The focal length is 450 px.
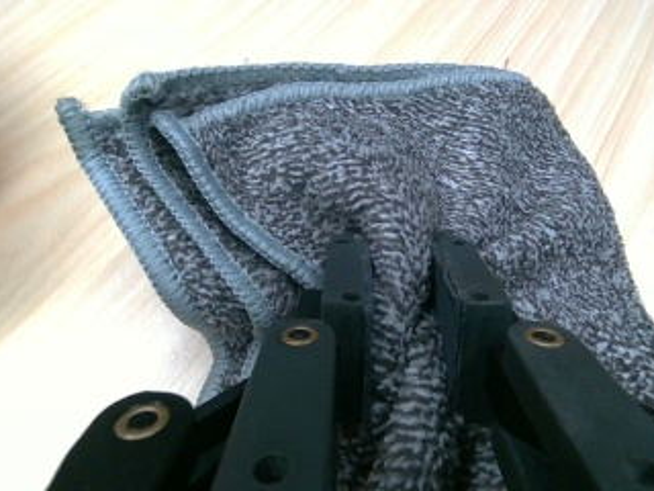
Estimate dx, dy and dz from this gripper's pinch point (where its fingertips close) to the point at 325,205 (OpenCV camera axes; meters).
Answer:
(-0.018, -0.018, 0.000)

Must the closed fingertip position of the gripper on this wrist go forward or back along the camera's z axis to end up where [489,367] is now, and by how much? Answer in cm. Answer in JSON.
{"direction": "back", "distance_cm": 3.6}

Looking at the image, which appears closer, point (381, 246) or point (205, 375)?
point (381, 246)

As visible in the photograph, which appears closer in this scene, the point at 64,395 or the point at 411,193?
the point at 411,193

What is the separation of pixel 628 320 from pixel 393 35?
6.58 inches

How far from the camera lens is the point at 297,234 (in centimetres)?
11.4

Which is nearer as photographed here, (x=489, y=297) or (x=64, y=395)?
(x=489, y=297)

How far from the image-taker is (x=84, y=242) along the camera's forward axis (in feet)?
0.54

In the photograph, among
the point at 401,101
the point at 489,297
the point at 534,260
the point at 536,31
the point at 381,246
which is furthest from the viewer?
the point at 536,31

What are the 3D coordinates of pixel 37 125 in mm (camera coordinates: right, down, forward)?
(-121, -50, 195)

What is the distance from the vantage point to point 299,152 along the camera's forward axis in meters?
0.12

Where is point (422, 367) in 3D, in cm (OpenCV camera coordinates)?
(1.9, 2.4, 8.7)

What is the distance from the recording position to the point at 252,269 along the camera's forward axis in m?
0.11

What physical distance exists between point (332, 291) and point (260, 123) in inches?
2.73

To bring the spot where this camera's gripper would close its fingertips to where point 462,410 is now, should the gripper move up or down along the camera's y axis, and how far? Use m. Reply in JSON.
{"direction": "down", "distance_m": 0.023}

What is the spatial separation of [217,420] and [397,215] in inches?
2.39

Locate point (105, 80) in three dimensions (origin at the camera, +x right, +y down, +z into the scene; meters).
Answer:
(-0.100, -0.075, 0.208)

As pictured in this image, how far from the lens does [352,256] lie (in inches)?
3.67

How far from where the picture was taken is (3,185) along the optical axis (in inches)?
7.06

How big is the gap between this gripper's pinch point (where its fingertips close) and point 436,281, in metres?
0.02

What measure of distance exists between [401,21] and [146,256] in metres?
0.18

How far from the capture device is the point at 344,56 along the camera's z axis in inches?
8.22

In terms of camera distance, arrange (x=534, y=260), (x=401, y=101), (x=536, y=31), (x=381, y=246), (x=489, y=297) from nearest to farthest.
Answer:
1. (x=489, y=297)
2. (x=381, y=246)
3. (x=534, y=260)
4. (x=401, y=101)
5. (x=536, y=31)

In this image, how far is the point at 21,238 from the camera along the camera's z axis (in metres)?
0.17

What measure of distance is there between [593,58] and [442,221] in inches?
5.77

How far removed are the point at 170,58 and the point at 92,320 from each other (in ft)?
0.43

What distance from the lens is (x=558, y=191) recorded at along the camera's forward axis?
0.14 meters
